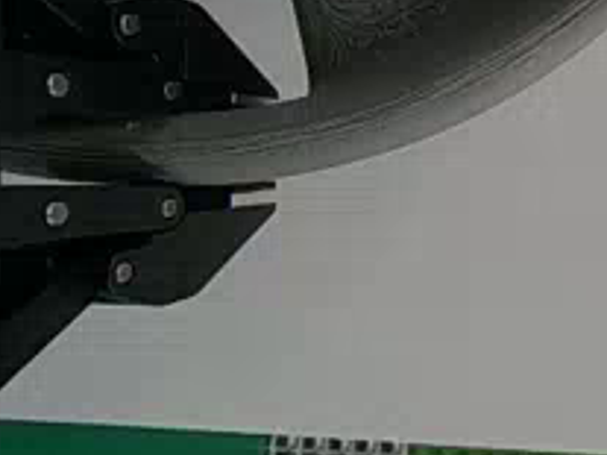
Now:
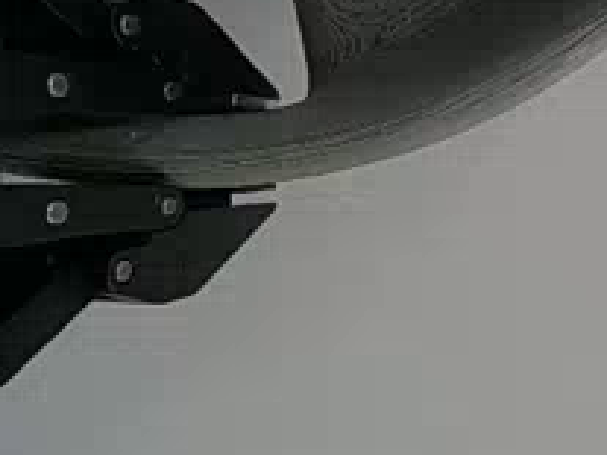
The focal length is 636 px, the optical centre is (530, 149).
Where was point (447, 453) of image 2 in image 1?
[420, 385]
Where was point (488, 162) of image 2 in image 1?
[458, 145]
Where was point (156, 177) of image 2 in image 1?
on the gripper
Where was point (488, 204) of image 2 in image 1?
[457, 179]
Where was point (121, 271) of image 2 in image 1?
on the gripper
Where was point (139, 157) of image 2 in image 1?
on the gripper
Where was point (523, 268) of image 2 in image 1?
[486, 234]
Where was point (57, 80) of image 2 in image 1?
on the gripper
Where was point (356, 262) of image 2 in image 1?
[346, 226]
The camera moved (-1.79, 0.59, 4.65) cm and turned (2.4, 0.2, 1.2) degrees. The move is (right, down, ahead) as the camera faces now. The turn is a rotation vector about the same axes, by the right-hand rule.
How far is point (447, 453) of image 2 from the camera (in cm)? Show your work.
In image 1: (420, 385)
Lens distortion: small
Without the rotation = (420, 385) rotated by (-2.4, -0.2, -1.2) degrees = (421, 418)
Disparity in y = 418 − 453 = -35 px
Pixels from centre = 418 − 149 = 269 px
Depth = (focal length × move down − pixels from centre × move ahead) ÷ disparity = (636 × 0.59 − 269 × 4.65) ÷ (-35) = (375.24 − 1250.85) ÷ (-35) = -875.61 ÷ (-35) = 25.0 cm
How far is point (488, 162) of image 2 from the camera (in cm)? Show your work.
In image 1: (458, 145)
Lens distortion: small
Without the rotation = (458, 145) rotated by (-2.4, -0.2, -1.2) degrees = (456, 173)
Disparity in x = 456 − 488 = -32 px
Pixels from centre = 456 − 530 = -74 px
Depth = (focal length × move right − pixels from centre × move ahead) ÷ disparity = (636 × (-1.79) − (-74) × 4.65) ÷ (-32) = (-1138.44 − (-344.1)) ÷ (-32) = -794.34 ÷ (-32) = 24.8 cm
